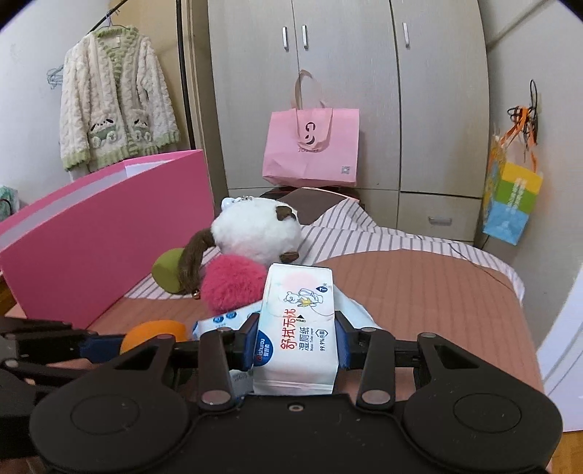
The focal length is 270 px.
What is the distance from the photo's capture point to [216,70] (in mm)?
852

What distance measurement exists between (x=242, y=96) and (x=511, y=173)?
0.919 meters

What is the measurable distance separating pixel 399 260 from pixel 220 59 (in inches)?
40.74

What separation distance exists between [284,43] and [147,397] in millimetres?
1059

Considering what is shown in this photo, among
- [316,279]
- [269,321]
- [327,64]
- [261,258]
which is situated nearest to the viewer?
[269,321]

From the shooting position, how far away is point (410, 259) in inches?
10.59

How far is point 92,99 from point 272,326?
116.1 centimetres

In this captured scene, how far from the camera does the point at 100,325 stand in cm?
20.3

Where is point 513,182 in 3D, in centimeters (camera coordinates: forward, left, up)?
(43.4, -47.6, 16.4)

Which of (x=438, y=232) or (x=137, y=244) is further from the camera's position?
(x=438, y=232)

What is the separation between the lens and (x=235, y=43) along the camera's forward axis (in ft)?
2.550

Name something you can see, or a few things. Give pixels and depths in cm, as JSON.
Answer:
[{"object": "cardigan", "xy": [117, 98], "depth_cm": 78.8}, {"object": "colourful bag", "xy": [510, 204], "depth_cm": 46.3}, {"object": "pink tote bag", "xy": [310, 149], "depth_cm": 82.0}, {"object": "bed", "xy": [419, 284], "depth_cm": 23.4}]

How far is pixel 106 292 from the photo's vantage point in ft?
0.728

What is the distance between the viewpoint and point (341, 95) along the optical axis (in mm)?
808

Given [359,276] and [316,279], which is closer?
[316,279]

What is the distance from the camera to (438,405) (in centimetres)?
4.9

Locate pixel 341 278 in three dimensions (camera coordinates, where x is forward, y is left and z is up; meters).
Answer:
(0.250, -0.043, -0.019)

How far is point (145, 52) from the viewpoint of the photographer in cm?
80.7
